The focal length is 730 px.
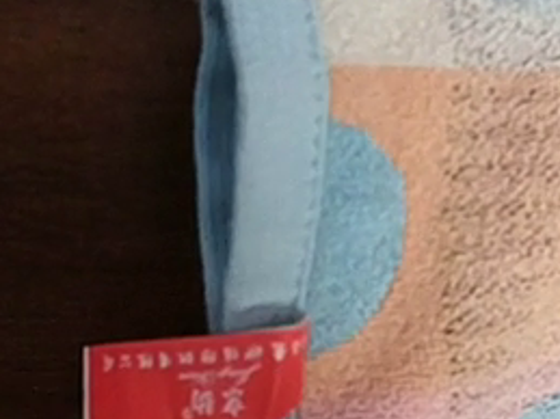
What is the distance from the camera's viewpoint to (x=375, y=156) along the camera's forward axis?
0.408ft

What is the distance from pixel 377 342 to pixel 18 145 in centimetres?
7.4

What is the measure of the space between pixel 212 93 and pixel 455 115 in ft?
0.145

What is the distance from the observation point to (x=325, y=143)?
0.387ft

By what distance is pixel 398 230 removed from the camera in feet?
0.423

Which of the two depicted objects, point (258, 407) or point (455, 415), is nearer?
point (258, 407)

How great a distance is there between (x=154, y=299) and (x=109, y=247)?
0.49 inches

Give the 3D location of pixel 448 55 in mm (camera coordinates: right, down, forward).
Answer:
(30, -28, 128)

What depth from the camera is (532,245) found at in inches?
5.48

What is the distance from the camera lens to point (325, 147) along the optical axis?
0.118m

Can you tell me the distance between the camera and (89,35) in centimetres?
12.8

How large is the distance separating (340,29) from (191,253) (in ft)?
0.160

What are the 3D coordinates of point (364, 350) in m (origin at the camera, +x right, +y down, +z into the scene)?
(0.015, 0.026, 0.130)

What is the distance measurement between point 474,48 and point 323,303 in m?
0.055

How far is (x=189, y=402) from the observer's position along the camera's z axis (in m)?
0.115

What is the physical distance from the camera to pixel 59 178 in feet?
0.414

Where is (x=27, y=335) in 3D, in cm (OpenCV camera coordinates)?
(-4.5, 2.2, 12.4)

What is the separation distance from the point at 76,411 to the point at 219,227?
1.71 inches

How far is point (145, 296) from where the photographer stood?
0.130 meters
